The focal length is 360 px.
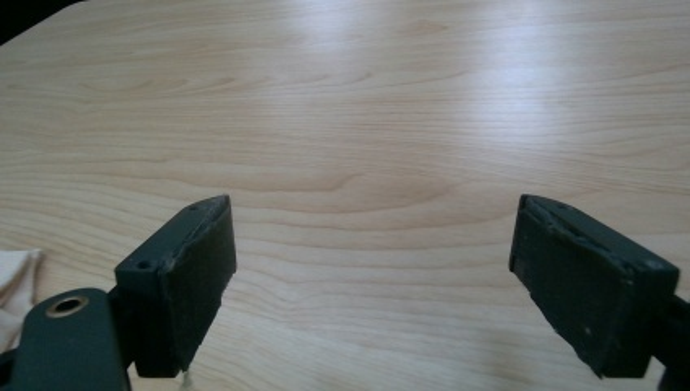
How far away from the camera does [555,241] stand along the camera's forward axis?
78 mm

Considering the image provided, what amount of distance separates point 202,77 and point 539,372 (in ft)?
1.02

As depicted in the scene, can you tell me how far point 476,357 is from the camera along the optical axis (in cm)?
12.1

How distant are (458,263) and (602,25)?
204 mm

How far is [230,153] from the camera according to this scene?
0.23 m

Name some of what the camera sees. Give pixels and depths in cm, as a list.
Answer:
- sock (18, 282): 18.3 cm

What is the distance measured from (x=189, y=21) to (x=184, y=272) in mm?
426

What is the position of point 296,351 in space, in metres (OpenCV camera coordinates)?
(-0.018, 0.060, 0.135)

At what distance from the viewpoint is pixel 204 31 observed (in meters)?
0.38

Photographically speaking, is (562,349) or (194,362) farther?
(194,362)

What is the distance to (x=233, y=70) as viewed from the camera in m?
0.30

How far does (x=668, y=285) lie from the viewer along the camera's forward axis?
61mm

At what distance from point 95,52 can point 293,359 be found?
44.7 centimetres

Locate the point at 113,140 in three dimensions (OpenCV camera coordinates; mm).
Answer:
(-177, -41, 269)

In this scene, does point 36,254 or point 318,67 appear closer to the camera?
point 36,254

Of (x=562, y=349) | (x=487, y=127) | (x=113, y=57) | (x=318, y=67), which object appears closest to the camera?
(x=562, y=349)

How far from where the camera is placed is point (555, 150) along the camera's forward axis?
0.562 feet

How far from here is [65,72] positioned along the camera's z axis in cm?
38.7
